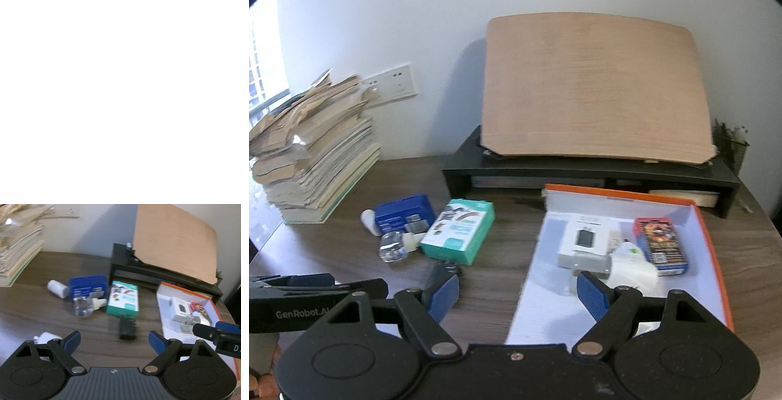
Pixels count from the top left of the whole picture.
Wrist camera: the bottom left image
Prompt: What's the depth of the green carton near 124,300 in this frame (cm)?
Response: 29.7 centimetres

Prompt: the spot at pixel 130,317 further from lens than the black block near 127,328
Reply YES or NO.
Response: YES

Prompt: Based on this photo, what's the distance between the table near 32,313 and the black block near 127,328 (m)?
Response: 0.226 metres

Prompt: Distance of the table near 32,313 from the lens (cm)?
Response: 24.0 centimetres

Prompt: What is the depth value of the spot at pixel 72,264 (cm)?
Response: 42.4 centimetres

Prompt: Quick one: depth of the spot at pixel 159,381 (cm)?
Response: 4.9 centimetres

